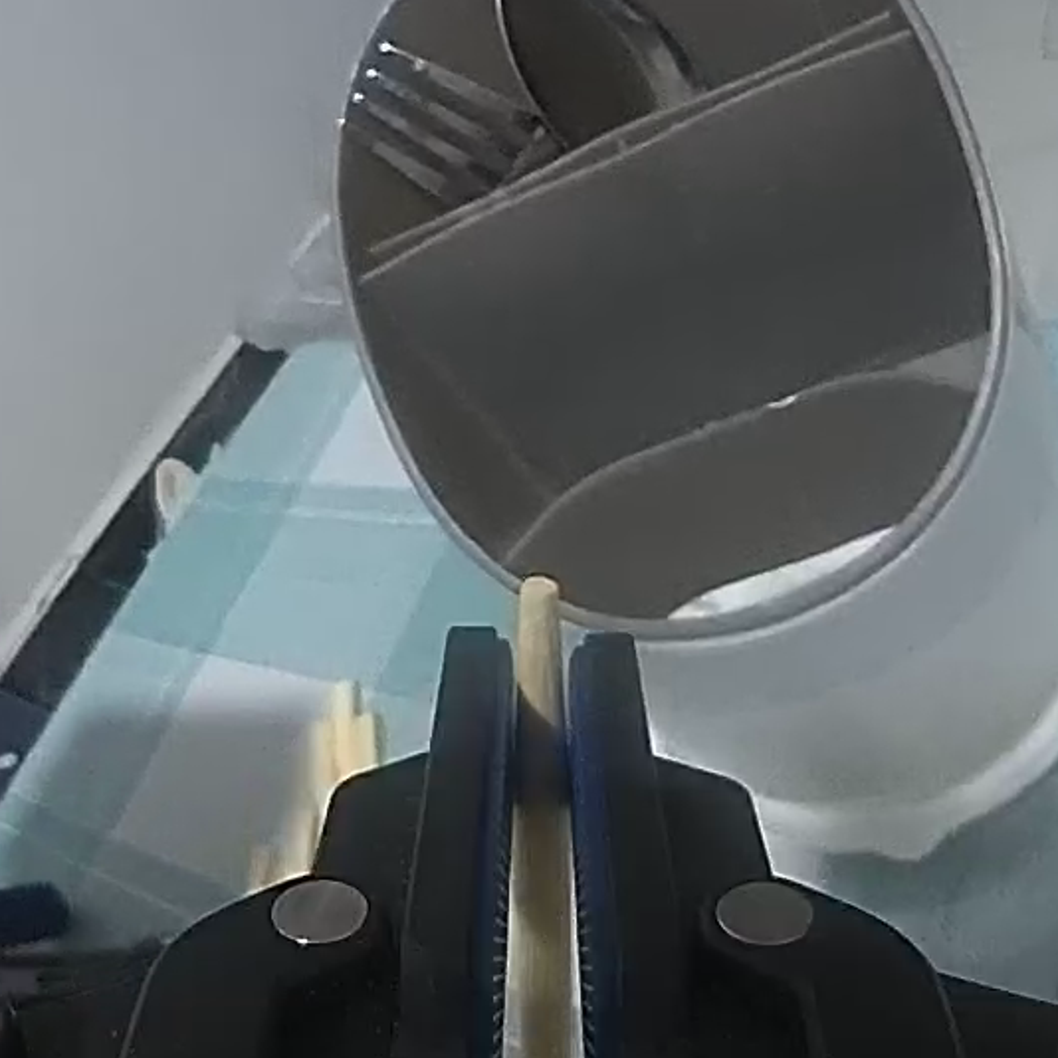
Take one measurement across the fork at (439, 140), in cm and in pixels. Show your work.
Real span ≈ 2.4 cm
Edges: (416, 189), (470, 77)
Apparent span = √((470 - 416)² + (189 - 77)²) = 124 px
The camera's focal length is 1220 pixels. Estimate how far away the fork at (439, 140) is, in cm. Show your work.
Distance = focal length · real span / apparent span = 1220 · 2.4 / 124 = 23.6 cm
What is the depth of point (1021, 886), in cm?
22.3
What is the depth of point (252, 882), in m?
0.312
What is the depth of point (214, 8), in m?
1.241
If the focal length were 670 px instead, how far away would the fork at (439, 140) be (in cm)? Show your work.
Distance = focal length · real span / apparent span = 670 · 2.4 / 124 = 13.0 cm
